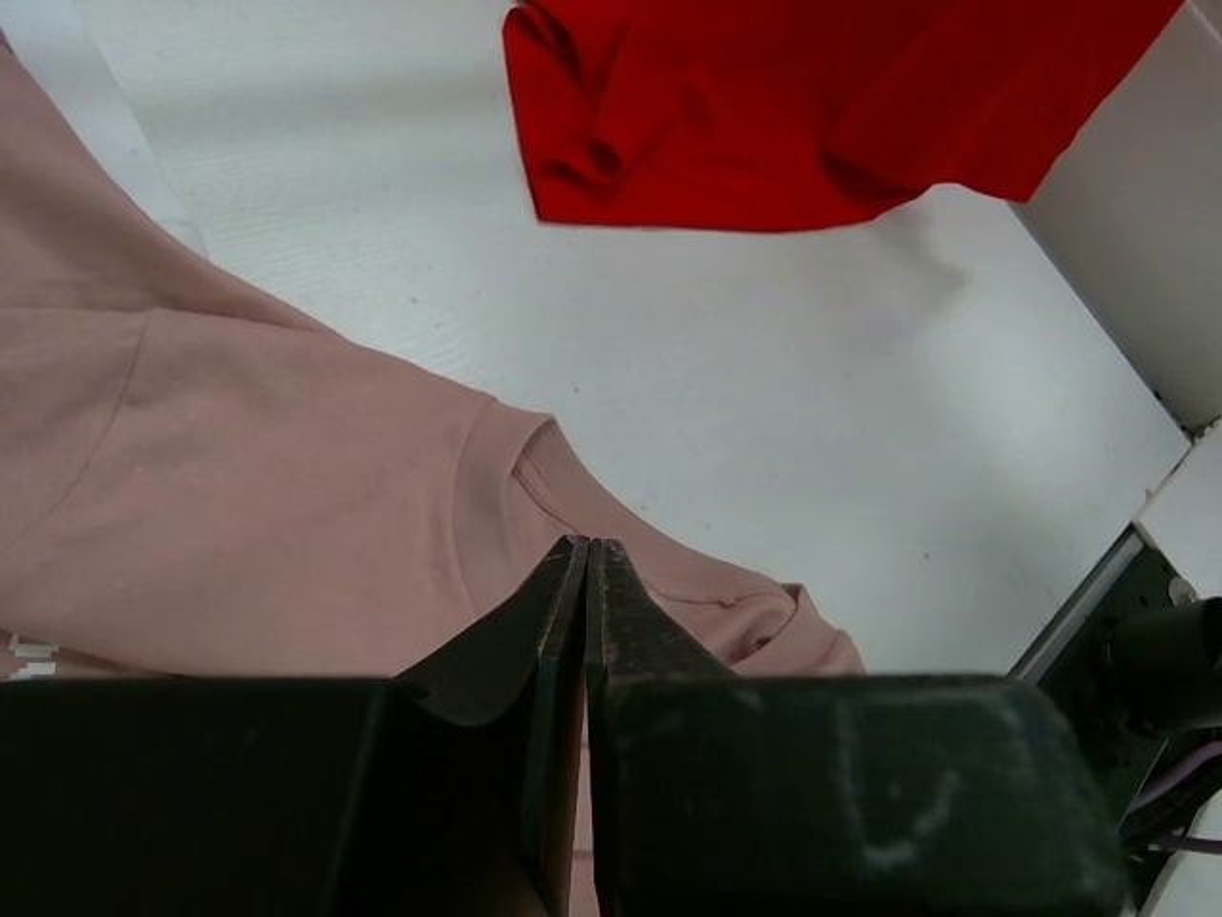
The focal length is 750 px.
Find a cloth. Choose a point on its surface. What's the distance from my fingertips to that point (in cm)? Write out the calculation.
Where the fingertips would meet: pixel (586, 550), depth ≈ 14.9 cm
Cloth: pixel (770, 115), depth ≈ 48.3 cm
Forward = object depth - fingertip depth = 48.3 - 14.9 = 33.4 cm
Right of the fingertips ≈ 10.6 cm
Down from the fingertips ≈ -24.6 cm
Total distance = sqrt(forward^2 + right^2 + down^2) = sqrt(33.4^2 + 10.6^2 + (-24.6)^2) = 42.8 cm
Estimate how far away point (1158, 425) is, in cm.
55.2
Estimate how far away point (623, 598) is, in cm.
10.5
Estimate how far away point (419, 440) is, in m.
0.291
